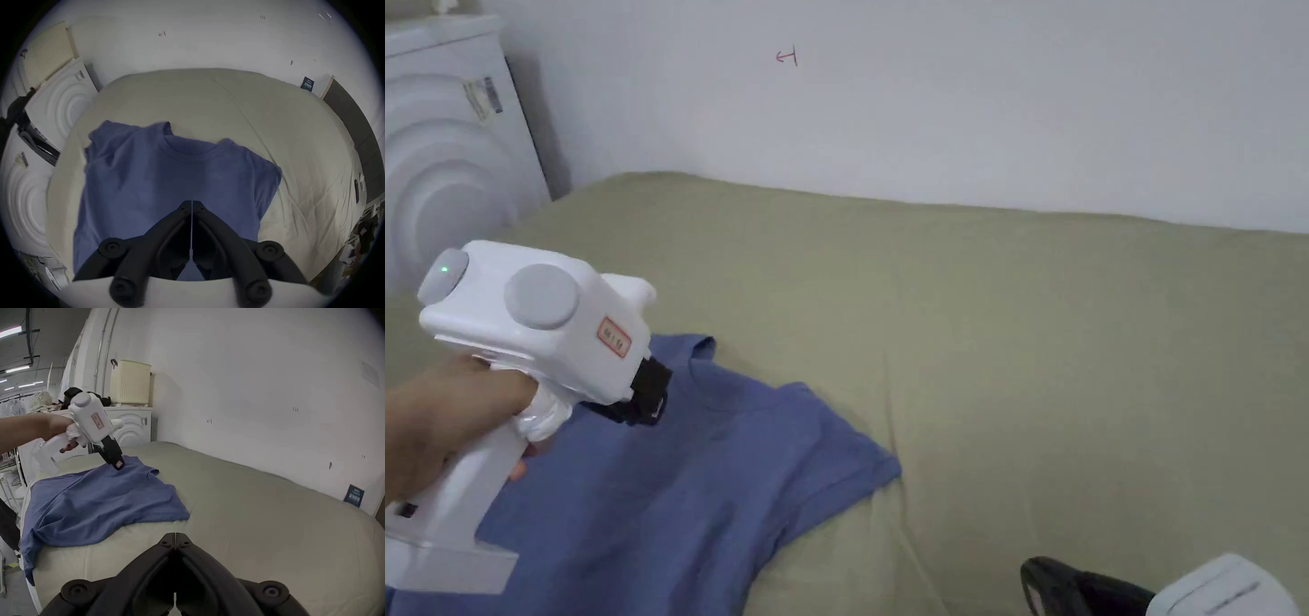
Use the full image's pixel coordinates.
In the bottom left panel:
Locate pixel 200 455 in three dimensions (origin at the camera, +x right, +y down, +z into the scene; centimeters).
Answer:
(6.0, -4.4, 102.3)

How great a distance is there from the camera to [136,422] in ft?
3.94

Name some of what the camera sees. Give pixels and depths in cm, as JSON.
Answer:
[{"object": "shirt", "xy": [99, 504], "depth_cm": 35.9}, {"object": "cream basket", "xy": [131, 381], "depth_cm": 116.0}]

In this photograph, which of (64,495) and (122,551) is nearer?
(122,551)

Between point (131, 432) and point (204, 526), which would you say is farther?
point (131, 432)

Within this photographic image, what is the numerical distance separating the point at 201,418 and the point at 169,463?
599mm

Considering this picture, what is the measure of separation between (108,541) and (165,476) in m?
0.38

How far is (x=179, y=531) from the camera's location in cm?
31.5

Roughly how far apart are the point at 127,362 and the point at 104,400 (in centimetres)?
43.7

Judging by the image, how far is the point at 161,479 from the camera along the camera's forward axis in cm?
57.6

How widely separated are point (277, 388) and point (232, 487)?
2.499 ft

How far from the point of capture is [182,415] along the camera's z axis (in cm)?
127.8

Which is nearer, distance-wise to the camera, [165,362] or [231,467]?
[231,467]

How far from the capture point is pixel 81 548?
0.20 meters

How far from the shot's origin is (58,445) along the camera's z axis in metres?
0.20

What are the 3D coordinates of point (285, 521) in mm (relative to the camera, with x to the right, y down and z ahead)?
(320, 191, 383)

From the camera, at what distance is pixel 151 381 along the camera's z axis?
143.4 cm

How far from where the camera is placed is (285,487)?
662 mm
